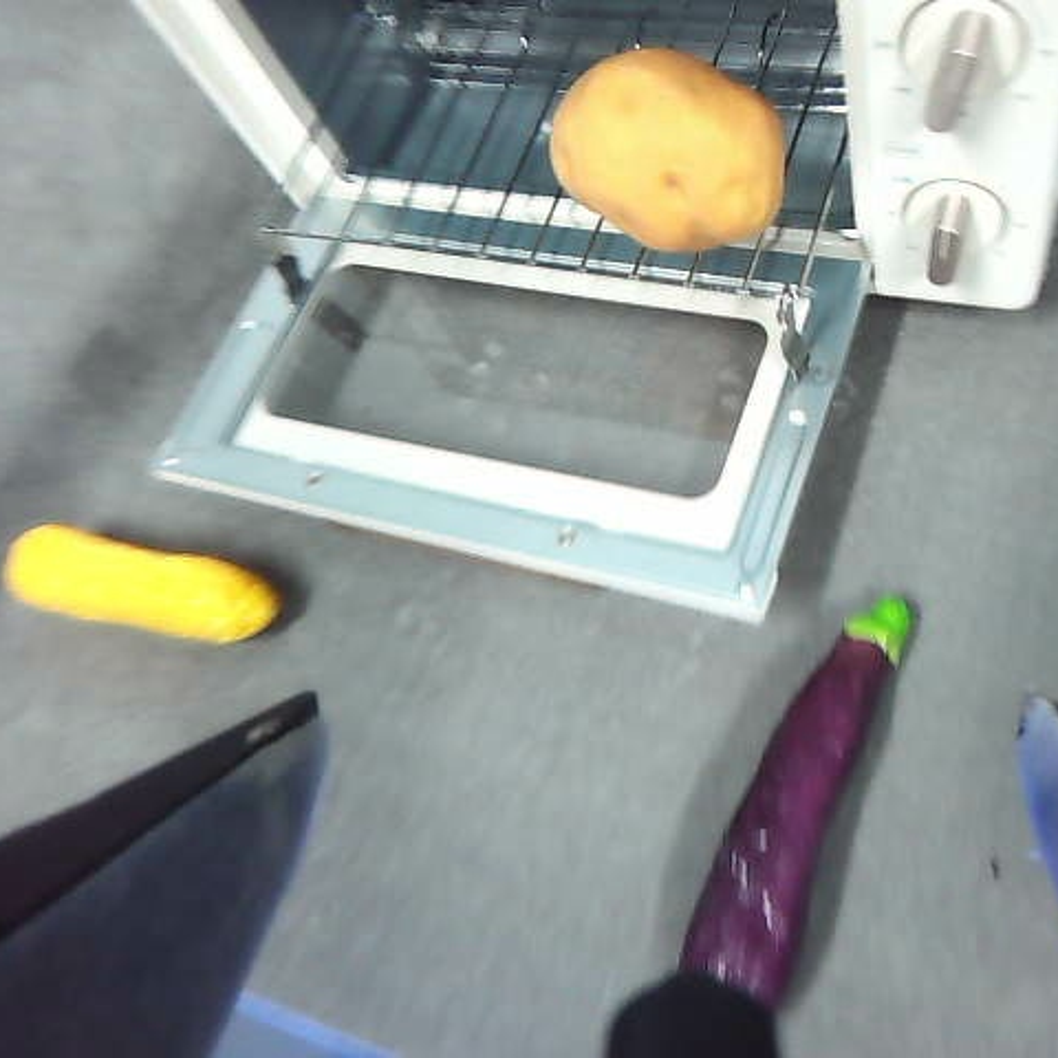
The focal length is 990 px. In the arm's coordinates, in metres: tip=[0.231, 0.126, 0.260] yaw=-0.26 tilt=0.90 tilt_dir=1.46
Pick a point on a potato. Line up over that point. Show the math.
Potato: pixel (671, 148)
Going straight down, the gripper lands at: (790, 934)
Gap right in the image ~ -0.020 m
Gap up in the image ~ 0.227 m
Image right, in the arm's axes = (cos(yaw), sin(yaw)) = (cos(-0.26), sin(-0.26)) = (0.966, -0.257)
Image up, in the arm's axes = (-sin(yaw), cos(yaw)) = (0.257, 0.966)
Move = gap right * image right + gap up * image up = -0.020 * (0.966, -0.257) + 0.227 * (0.257, 0.966) = (0.039, 0.224) m
New position = tip + move = (0.231, 0.126) + (0.039, 0.224) = (0.270, 0.350) m
Distance to move = sqrt(0.039**2 + 0.224**2) = 0.227 m
Lined up before moving (within 0.02 m)? 0.227 >= 0.02, so no
